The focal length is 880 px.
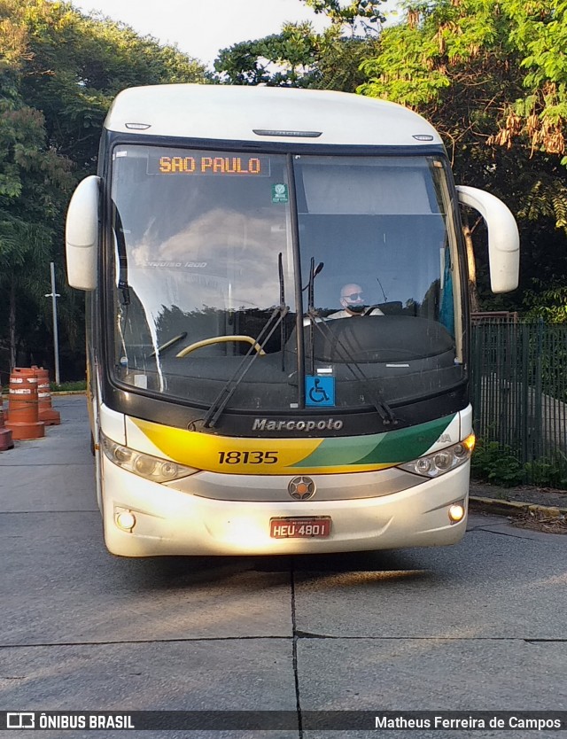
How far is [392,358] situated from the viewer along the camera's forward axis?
5953 mm

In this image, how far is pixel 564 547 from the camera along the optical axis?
25.3 ft

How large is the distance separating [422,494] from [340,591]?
3.00 feet

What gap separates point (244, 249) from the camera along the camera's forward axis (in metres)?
5.95

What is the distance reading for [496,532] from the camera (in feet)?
27.2

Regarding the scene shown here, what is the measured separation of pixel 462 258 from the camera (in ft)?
20.6

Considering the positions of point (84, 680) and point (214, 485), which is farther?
point (214, 485)

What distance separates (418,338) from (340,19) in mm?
16473

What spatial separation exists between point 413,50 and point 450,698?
14920 mm

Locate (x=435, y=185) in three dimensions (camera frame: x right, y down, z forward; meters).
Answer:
(1.09, -1.31, 6.30)

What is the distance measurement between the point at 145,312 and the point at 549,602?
10.8ft

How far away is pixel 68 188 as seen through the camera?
34000 millimetres

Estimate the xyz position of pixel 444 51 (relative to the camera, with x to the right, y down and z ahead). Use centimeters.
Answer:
(304, -601, 1669)

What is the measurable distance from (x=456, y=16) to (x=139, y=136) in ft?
40.3

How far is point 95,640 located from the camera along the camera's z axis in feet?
16.7

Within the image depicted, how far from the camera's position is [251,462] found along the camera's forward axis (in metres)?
5.66

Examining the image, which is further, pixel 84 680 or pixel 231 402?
pixel 231 402

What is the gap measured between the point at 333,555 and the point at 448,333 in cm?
215

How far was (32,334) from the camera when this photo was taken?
4081 cm

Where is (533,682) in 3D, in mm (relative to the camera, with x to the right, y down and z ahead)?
(1256, 1572, 4426)

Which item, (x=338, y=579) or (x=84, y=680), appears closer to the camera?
(x=84, y=680)
